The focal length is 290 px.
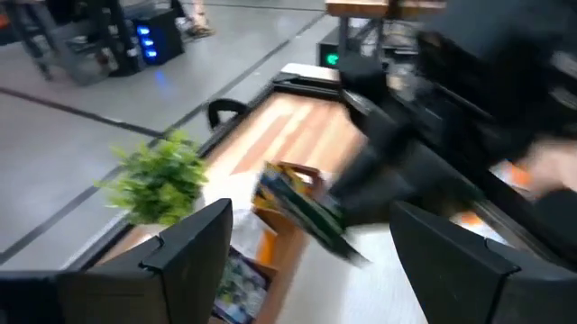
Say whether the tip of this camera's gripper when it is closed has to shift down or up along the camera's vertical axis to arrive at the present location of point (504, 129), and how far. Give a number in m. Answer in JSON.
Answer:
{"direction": "up", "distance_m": 0.037}

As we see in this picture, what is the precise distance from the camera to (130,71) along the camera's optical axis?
3.266 metres

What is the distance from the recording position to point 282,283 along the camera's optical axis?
33.4cm

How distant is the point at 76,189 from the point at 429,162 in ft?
7.420

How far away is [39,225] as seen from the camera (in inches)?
64.75

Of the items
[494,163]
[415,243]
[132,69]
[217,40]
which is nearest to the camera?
[415,243]

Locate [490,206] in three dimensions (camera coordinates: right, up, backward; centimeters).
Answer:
(9.7, -2.0, -14.1)

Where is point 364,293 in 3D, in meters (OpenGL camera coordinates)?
(0.089, -0.156, -0.351)

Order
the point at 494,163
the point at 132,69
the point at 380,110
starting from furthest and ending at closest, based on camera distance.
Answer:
the point at 132,69 > the point at 380,110 > the point at 494,163

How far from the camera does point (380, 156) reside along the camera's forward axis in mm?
171

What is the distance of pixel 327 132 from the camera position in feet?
2.039

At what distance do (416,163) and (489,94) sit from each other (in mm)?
45

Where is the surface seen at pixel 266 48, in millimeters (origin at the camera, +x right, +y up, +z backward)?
(-303, 1455, -3621)

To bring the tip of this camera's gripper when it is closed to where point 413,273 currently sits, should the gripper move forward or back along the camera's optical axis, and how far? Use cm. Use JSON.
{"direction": "back", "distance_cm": 1.8}

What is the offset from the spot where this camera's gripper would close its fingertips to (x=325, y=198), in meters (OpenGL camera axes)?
(0.010, 0.000, -0.059)

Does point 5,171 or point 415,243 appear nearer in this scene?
point 415,243

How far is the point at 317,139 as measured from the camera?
603 millimetres

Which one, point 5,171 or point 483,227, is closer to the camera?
point 483,227

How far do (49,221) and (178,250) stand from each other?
212.0 centimetres

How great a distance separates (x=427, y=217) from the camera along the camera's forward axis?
0.089 m

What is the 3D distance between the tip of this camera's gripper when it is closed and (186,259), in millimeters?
54

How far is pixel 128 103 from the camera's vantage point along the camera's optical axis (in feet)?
8.969

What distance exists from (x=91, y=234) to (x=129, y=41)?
8.038ft

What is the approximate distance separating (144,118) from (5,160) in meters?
0.994

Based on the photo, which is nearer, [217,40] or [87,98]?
[87,98]

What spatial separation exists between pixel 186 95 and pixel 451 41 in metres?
2.948

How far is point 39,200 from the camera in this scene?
1799 mm
